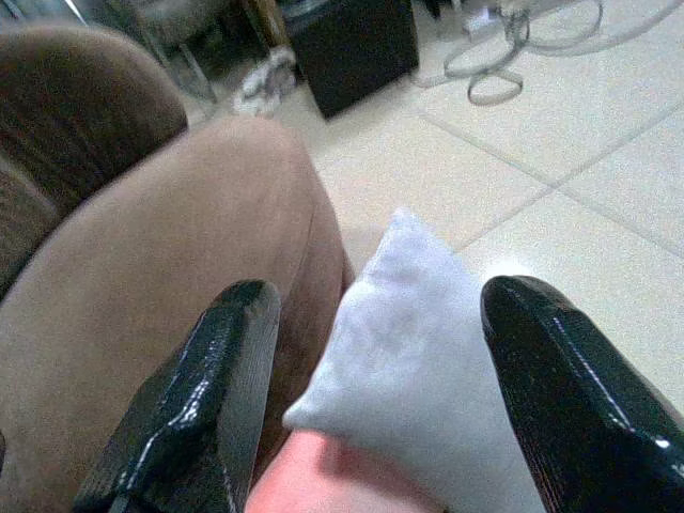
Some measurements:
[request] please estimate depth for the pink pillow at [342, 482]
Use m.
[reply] 0.464
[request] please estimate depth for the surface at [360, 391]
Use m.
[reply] 0.393
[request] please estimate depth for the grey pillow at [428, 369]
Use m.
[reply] 0.418
